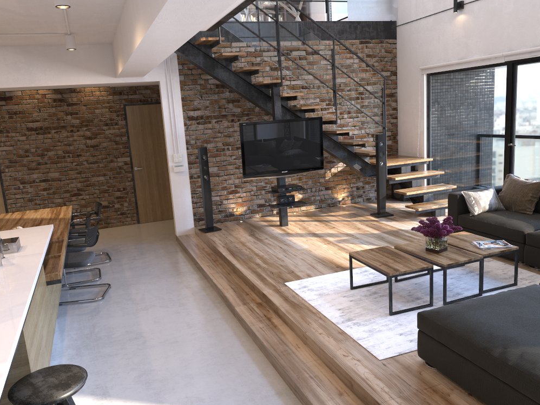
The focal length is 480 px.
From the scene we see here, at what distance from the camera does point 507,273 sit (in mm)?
4462

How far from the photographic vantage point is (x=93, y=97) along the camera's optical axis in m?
8.11

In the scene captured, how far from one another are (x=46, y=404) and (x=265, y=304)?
2.44 meters

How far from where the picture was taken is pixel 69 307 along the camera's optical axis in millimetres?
4928

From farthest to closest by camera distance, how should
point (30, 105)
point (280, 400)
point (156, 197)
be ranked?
1. point (156, 197)
2. point (30, 105)
3. point (280, 400)

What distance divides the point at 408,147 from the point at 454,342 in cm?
578

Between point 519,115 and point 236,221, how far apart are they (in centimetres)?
414

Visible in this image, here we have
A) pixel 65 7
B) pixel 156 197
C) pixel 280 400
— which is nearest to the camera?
pixel 280 400

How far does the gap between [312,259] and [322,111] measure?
3.20m

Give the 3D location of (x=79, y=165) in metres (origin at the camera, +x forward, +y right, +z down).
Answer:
(8.19, -3.26, -0.64)

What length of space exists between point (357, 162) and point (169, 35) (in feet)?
15.1

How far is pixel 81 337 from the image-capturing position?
4.22 m

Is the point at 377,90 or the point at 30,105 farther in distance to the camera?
the point at 30,105

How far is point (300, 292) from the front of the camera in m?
4.36

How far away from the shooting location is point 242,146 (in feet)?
20.8

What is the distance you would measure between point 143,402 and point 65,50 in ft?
16.1

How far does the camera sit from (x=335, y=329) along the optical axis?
3.60 metres

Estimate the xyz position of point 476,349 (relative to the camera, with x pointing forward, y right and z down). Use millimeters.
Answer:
(2545, 1101, 780)

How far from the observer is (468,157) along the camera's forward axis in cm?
690

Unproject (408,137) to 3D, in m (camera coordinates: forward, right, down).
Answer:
(8.03, 2.31, -1.09)

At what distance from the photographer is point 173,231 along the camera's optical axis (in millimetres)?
7953

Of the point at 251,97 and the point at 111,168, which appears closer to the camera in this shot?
the point at 251,97

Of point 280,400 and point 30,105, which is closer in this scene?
point 280,400
